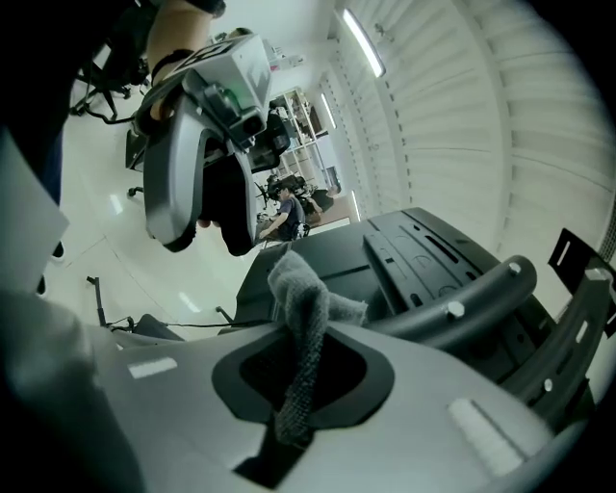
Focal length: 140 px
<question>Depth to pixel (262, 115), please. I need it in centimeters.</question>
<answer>10.7</answer>
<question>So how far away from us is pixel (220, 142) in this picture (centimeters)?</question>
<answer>9.9</answer>
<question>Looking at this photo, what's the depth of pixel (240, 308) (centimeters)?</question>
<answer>33.0</answer>
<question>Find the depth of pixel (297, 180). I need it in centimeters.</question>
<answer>282.2</answer>
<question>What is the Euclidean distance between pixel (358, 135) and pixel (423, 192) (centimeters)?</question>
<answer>236.7</answer>
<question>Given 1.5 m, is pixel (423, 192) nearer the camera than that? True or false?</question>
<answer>False.</answer>
